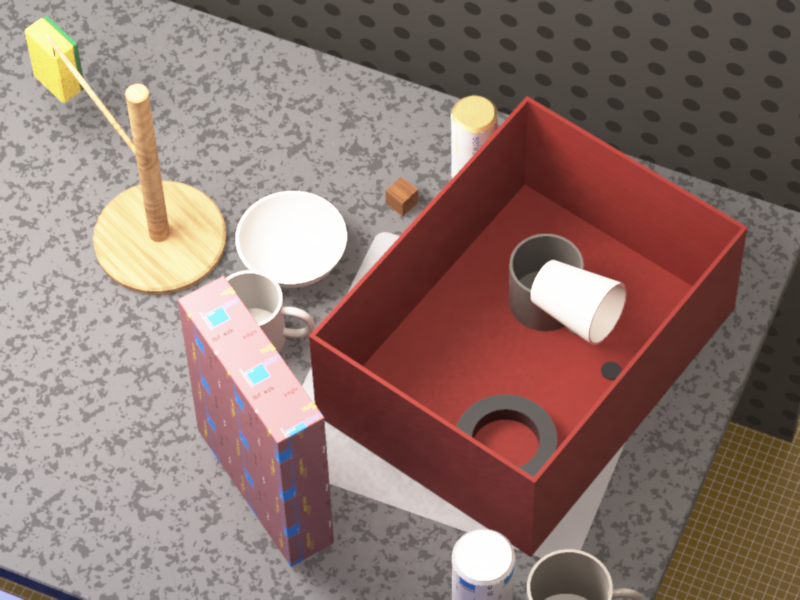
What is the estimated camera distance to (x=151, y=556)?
3.088 m

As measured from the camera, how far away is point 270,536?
10.157ft

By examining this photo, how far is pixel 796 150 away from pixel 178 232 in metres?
0.756

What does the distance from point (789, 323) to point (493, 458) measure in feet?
2.904

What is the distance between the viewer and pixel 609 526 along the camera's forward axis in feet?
10.167

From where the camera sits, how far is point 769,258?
10.772ft

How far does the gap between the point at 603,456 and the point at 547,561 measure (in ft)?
0.602

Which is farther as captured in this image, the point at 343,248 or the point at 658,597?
the point at 658,597

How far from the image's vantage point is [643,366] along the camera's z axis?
304.9 centimetres

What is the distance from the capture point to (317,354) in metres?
3.056

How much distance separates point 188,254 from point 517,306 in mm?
391

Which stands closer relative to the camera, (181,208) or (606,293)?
(606,293)

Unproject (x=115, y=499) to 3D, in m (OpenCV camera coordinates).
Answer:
(-0.316, 0.221, 3.127)

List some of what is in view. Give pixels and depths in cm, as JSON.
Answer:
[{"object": "can", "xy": [483, 567], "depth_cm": 293.8}, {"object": "bowl", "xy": [291, 238], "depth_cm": 330.4}]

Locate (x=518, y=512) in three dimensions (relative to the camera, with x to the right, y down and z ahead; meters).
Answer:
(0.127, 0.227, 3.015)

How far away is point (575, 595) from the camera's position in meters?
3.050

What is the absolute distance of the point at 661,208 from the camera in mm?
3181

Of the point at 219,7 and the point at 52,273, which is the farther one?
the point at 219,7
